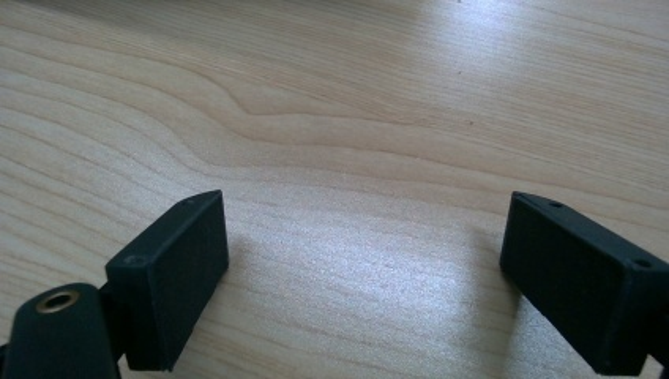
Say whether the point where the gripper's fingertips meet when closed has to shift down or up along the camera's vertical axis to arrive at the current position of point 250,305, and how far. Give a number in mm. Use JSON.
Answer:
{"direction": "down", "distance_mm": 26}

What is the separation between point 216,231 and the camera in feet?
0.266

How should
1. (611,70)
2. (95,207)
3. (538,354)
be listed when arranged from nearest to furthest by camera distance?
1. (538,354)
2. (95,207)
3. (611,70)

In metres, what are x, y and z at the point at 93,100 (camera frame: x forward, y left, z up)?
(0.133, 0.093, 0.034)

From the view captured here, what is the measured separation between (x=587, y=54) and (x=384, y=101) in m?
0.092

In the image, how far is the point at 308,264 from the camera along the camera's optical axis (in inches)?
4.00

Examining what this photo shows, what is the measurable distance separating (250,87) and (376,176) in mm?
62

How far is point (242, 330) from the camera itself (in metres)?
0.092

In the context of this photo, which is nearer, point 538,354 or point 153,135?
point 538,354

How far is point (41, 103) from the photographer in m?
0.132

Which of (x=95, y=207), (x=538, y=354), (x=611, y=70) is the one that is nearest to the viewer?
(x=538, y=354)

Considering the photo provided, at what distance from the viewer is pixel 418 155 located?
0.120m

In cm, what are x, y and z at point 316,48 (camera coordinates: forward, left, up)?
(14.6, 0.7, 6.0)

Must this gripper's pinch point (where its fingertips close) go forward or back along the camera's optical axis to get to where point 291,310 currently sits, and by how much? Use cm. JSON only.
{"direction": "back", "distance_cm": 1.7}

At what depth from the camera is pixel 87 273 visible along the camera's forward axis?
0.328ft

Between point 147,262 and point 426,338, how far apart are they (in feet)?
0.236

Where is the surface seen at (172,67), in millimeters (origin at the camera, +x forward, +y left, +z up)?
(141, 66, 50)

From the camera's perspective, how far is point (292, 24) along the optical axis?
0.504ft

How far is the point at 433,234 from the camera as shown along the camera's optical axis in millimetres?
106

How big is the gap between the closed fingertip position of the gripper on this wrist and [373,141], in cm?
2.6

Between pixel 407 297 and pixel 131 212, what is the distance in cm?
9.0

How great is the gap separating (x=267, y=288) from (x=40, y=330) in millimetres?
55

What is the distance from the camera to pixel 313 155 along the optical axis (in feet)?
0.394

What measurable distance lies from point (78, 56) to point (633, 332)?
0.199 m

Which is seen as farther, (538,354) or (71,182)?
(71,182)

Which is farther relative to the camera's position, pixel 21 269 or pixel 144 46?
pixel 144 46

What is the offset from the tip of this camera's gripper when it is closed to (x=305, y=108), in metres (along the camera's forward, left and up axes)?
(0.018, 0.020, 0.037)
